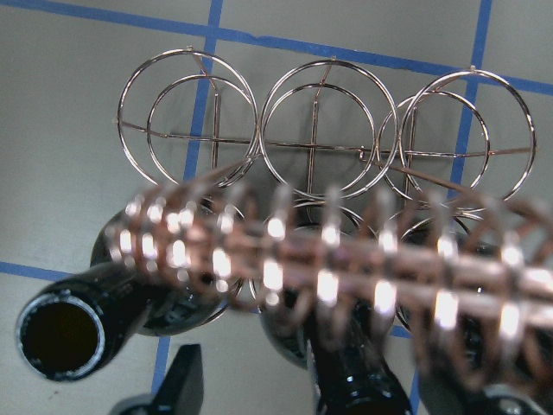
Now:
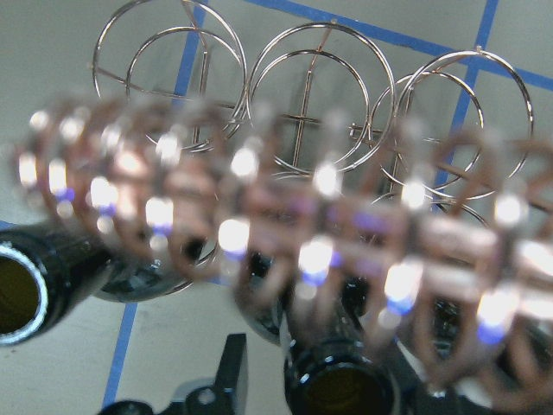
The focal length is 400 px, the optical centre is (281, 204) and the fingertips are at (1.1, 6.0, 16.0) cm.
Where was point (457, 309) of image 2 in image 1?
[477, 322]
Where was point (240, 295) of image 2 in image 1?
[276, 318]
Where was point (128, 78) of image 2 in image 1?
[148, 126]
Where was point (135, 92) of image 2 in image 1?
[155, 138]
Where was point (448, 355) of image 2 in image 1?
[475, 362]
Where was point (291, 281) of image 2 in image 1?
[313, 305]
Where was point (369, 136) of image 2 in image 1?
[378, 157]
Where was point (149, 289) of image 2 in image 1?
[184, 321]
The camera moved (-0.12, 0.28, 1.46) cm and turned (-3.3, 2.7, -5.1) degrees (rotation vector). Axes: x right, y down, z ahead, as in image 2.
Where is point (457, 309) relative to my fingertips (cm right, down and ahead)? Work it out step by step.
In image 1: (477, 322)
Lens distortion: small
Corrected for the turn = (477, 322) rotated by (3.3, -2.7, 5.1) degrees = (442, 311)
Shift in x = 442 − 457 = -15 px
Pixels from centre = 442 − 281 = 161 px
Depth = (focal length × move right − pixels from centre × move ahead) / shift = (400 × (-0.12) − 161 × 1.46) / (-15) = (-48 − 235.06) / (-15) = -283.06 / (-15) = 18.9 cm
Right of the camera = (x − centre x) × depth / focal length = (457 − 281) × 18.9 / 400 = 8.3 cm
Down from the camera = (y − centre y) × depth / focal length = (309 − 204) × 18.9 / 400 = 5.0 cm
From the fingertips = (right, down, depth) − fingertips = (8.3, 5.0, 18.9) − (1.1, 6.0, 16.0) = (7.2, -1.0, 2.9) cm
Is that point where the fingertips would close? no
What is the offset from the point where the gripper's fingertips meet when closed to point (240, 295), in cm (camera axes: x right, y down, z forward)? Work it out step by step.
In image 1: (276, 318)
Lens distortion: small
Corrected for the turn = (276, 318) rotated by (3.3, -2.7, 5.1) degrees = (248, 292)
Shift in x = 248 − 240 = 8 px, too small to triangulate
Estimated depth ≈ 20.3 cm
Right of the camera = (x − centre x) × depth / focal length = (240 − 281) × 20.3 / 400 = -2.1 cm
Down from the camera = (y − centre y) × depth / focal length = (295 − 204) × 20.3 / 400 = 4.6 cm
From the fingertips = (right, down, depth) − fingertips = (-2.1, 4.6, 20.3) − (1.1, 6.0, 16.0) = (-3.2, -1.4, 4.3) cm
Is that point where the fingertips would close? no
